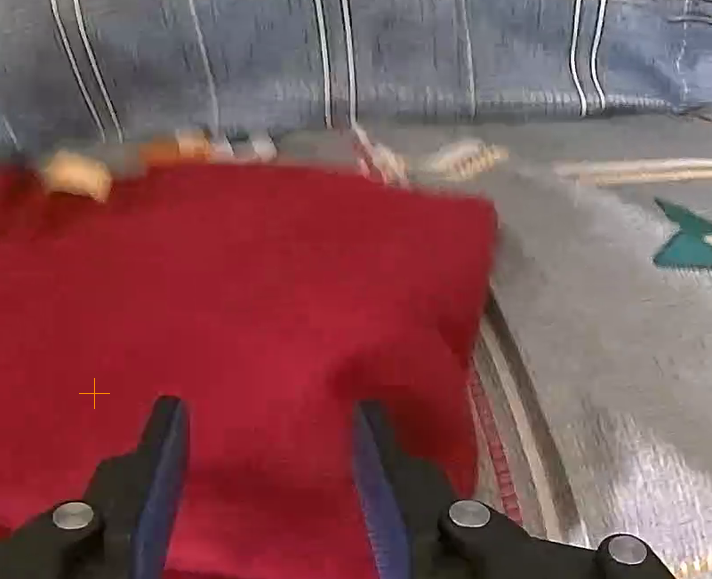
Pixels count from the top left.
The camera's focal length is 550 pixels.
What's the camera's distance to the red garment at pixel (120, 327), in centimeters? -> 16.5 centimeters
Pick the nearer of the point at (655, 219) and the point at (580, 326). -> The point at (580, 326)
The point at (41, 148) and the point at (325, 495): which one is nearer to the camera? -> The point at (325, 495)
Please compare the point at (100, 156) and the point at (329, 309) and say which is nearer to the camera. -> The point at (329, 309)
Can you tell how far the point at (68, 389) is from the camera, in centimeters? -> 15.1 centimeters
